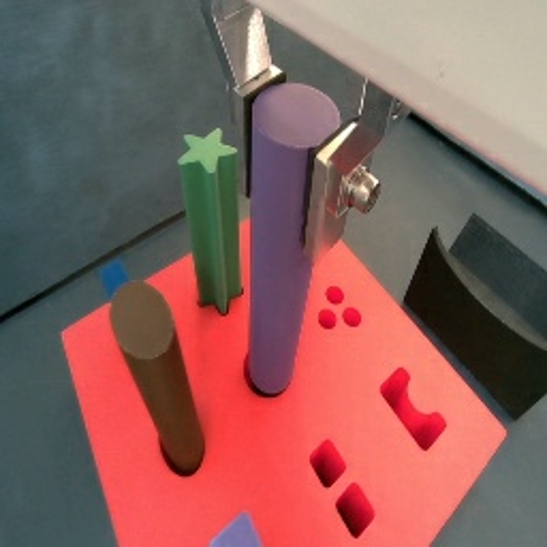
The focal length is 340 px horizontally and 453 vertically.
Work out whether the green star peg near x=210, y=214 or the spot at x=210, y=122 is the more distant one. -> It would be the spot at x=210, y=122.
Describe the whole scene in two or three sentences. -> A red board with variously shaped holes has a brown cylinder, a green star-shaped peg and a purple cylinder standing in it. The metal jaws of a gripper are on either side of the top of the purple cylinder. A dark piece with a curved face lies to the right of the board, and small parts of blue and lavender pieces show near its edges.
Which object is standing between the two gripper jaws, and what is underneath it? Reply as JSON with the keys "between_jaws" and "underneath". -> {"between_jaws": "purple cylinder", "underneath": "red board with holes"}
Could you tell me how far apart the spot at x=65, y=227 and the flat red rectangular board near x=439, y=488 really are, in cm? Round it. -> Estimated: 36cm.
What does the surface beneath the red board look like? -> A plain dark grey-blue surface
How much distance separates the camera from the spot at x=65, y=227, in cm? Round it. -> Around 33cm.
